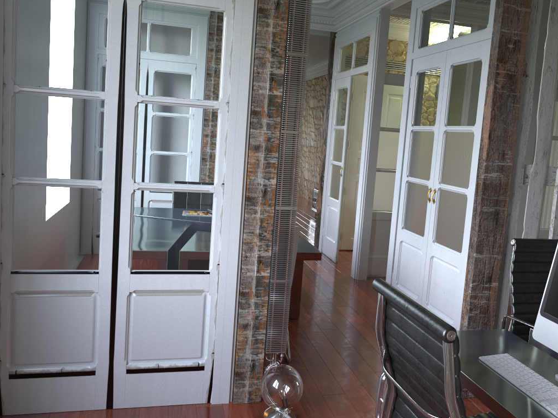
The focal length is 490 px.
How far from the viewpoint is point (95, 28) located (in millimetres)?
2264

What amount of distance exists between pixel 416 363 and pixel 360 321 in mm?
2621

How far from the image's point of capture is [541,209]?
9.54 feet

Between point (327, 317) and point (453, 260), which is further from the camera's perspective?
point (327, 317)

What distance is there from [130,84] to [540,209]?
242 centimetres

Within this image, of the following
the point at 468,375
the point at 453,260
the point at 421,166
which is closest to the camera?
the point at 468,375

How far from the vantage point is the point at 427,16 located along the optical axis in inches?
153

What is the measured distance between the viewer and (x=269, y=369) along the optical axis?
2547 millimetres

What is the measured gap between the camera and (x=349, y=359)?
10.9 ft

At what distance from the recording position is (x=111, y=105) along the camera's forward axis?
233 centimetres

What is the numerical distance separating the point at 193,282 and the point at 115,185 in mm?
640

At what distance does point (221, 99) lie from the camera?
95.9 inches

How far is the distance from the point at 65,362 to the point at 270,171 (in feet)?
4.64

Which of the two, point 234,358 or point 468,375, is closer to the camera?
point 468,375

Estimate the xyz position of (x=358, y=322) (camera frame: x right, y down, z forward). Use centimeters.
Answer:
(64, 92, 401)

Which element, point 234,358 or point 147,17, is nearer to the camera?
point 147,17

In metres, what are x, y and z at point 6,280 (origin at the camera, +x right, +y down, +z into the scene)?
(-1.30, 0.34, 2.35)

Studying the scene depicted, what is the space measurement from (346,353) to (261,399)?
86 cm

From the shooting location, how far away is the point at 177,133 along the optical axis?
2.43m

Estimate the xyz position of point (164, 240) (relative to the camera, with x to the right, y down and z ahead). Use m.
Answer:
(-0.59, 0.16, 2.51)

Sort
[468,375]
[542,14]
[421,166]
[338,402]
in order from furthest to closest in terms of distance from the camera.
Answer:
[542,14], [421,166], [338,402], [468,375]

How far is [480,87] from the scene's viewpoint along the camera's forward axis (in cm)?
319

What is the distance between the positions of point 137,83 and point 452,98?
2303 millimetres
